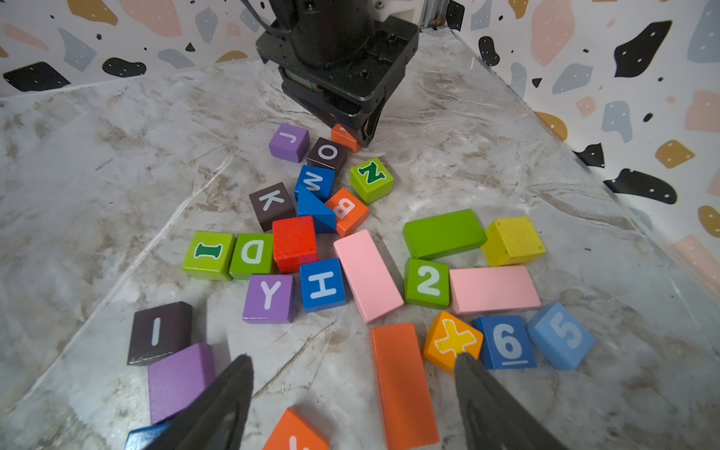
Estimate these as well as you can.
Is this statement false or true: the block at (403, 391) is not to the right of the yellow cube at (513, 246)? true
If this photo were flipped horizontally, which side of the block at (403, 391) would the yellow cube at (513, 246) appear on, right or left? left
